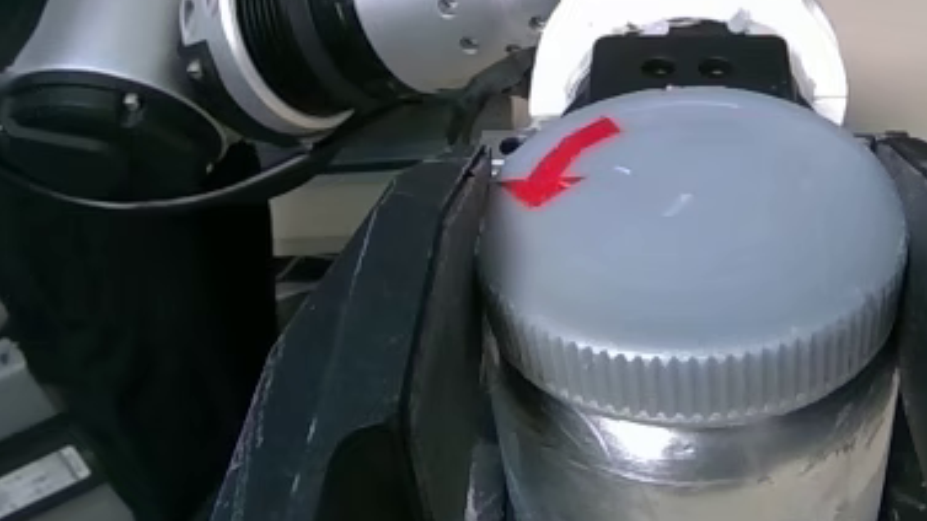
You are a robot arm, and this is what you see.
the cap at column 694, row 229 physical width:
1.9 in.
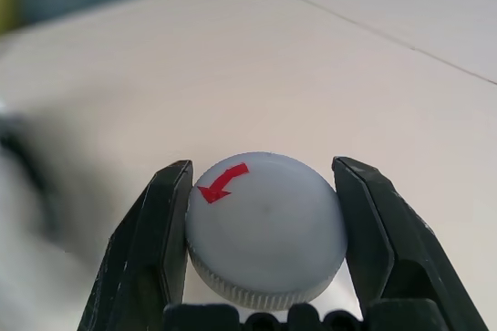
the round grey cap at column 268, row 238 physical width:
1.9 in.
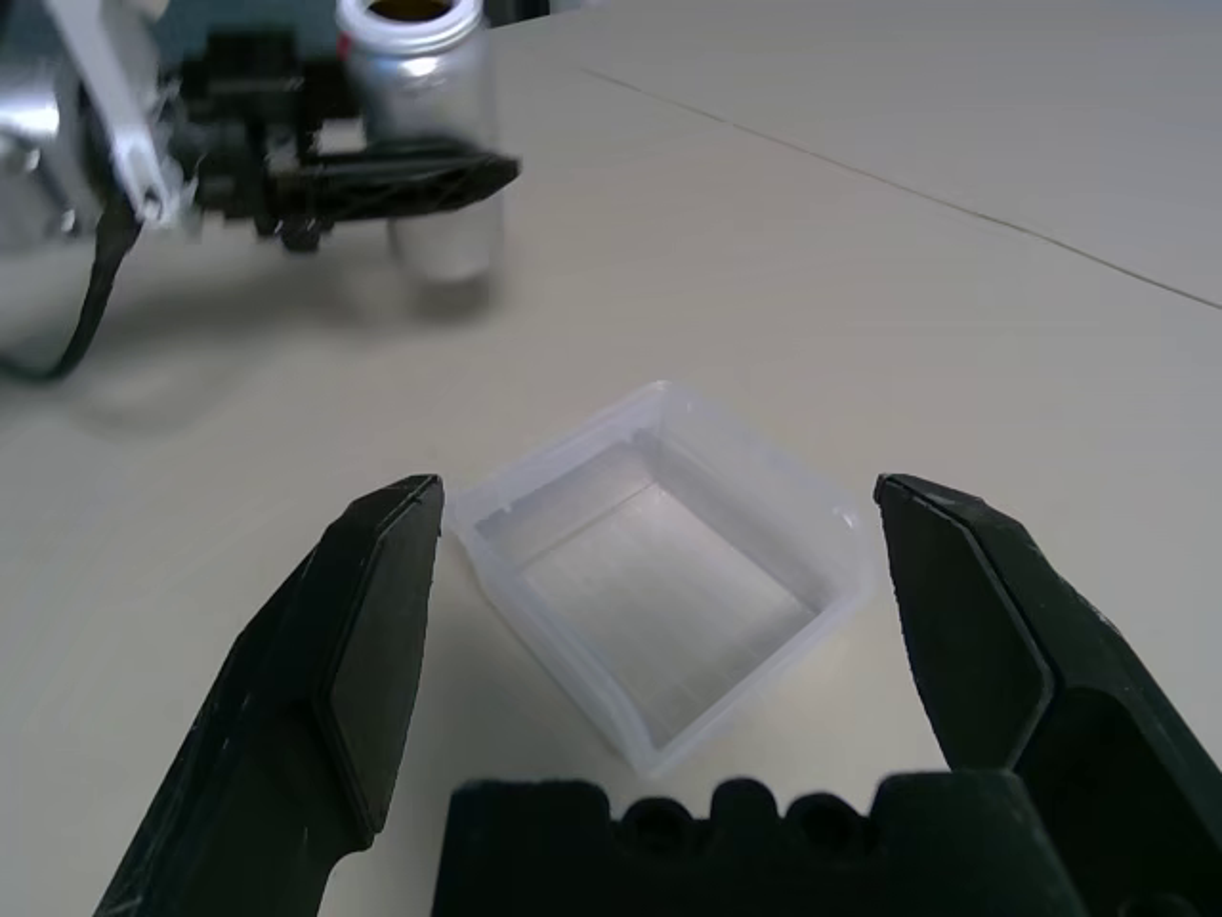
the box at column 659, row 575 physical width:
4.8 in.
